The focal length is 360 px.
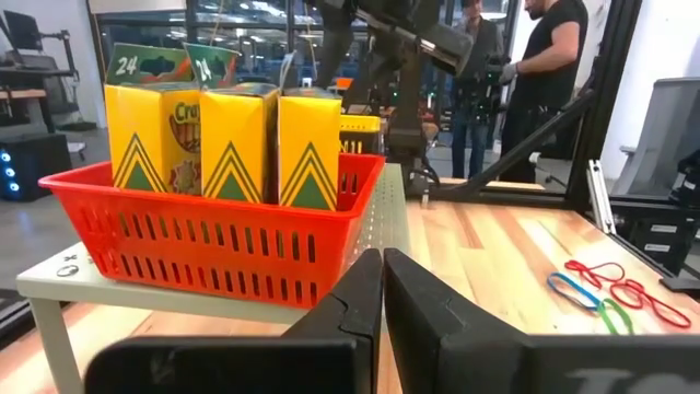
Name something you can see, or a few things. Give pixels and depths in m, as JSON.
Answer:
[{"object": "red basket", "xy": [219, 236], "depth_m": 0.160}]

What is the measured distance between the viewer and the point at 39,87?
3.912 meters

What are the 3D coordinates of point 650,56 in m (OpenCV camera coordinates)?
(1.871, -0.907, 2.200)

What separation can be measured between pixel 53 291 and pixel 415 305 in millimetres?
219

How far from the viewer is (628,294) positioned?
449 mm

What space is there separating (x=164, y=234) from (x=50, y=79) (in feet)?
17.608

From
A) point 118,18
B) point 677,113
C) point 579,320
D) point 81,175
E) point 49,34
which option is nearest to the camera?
point 81,175

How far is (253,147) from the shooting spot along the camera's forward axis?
155 millimetres

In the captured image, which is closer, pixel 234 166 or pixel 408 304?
pixel 408 304

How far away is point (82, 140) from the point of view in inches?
176.50

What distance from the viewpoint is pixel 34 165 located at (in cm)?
318.1

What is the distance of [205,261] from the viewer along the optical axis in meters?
0.170

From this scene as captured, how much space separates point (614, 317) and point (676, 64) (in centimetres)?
250.0

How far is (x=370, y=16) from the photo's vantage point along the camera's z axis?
1.045 ft

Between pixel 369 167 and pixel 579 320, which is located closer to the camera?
pixel 369 167

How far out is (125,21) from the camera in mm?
4866

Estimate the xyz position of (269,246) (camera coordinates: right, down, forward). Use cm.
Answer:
(-3.7, 2.1, 15.8)

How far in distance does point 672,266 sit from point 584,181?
0.273 metres
